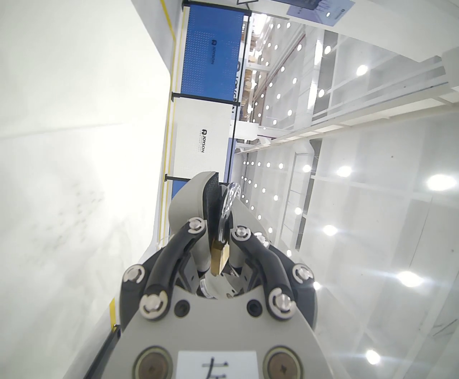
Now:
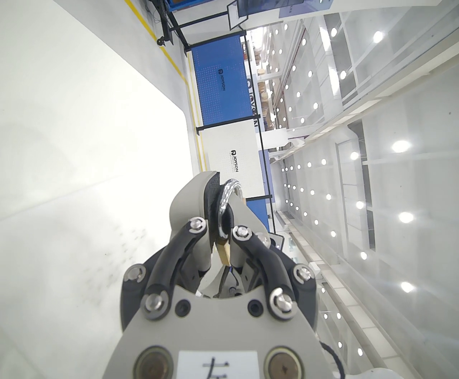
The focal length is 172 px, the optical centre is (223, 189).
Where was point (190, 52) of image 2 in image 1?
[188, 8]
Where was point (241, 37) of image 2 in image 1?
[245, 16]
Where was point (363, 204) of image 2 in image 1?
[300, 211]
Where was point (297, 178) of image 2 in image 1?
[255, 174]
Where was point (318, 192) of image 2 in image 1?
[268, 191]
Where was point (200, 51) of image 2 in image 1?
[199, 11]
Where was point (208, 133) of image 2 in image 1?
[183, 103]
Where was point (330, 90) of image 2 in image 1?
[306, 103]
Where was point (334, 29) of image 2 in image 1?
[328, 47]
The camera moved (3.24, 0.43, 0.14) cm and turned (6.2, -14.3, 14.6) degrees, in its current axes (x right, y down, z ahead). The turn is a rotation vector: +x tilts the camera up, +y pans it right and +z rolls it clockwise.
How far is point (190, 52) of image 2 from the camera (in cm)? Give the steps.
Match in image 1: (188, 8)
Lens distortion: too large to triangulate
Depth by eye: about 288.2 cm
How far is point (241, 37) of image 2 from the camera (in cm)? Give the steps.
Match in image 1: (245, 16)
Lens distortion: too large to triangulate
Depth by eye: about 276.2 cm
